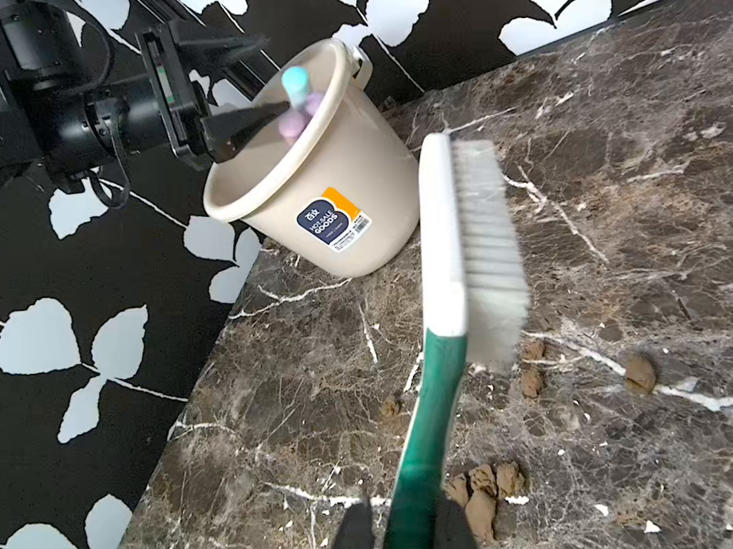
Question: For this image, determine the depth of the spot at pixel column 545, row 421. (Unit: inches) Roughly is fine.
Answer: 13 in, roughly.

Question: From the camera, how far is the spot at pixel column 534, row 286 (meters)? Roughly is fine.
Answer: Depth: 0.39 m.

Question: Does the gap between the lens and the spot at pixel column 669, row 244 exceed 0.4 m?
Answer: No

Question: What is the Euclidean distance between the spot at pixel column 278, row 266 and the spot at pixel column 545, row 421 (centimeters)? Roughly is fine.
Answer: About 49 cm, straight-line.

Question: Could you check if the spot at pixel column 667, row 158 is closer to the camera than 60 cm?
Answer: Yes

